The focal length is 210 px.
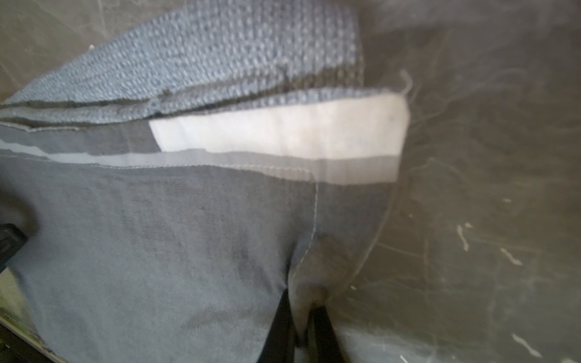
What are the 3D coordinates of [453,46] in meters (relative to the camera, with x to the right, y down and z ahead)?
(0.052, -0.040, 0.064)

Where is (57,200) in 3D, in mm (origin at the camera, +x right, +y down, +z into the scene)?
(-146, 11, 133)

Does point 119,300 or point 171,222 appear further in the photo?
point 119,300

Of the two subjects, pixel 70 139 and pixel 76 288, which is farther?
pixel 76 288

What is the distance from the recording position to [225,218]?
87 millimetres

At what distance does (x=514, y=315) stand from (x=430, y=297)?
0.088ft

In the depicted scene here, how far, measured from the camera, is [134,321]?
13.4cm

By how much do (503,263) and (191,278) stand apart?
0.13 meters

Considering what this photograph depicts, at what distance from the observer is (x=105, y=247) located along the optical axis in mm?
126

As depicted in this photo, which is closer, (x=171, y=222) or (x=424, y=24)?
(x=424, y=24)

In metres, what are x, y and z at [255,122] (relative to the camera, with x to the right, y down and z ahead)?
(-0.010, -0.016, 0.062)

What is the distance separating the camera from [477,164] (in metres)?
0.07

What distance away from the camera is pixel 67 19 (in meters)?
0.12

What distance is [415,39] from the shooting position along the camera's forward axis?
67mm

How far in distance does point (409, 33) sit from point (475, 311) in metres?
0.10

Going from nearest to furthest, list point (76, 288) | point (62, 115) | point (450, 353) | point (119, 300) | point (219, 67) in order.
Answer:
point (219, 67) → point (450, 353) → point (62, 115) → point (119, 300) → point (76, 288)

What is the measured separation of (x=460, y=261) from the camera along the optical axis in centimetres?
7.6

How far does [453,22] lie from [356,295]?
102 millimetres

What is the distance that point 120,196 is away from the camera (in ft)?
0.35

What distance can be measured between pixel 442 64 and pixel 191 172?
0.317 feet

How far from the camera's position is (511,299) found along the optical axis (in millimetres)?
73

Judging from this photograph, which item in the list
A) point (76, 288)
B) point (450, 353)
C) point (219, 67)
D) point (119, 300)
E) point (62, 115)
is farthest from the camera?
point (76, 288)
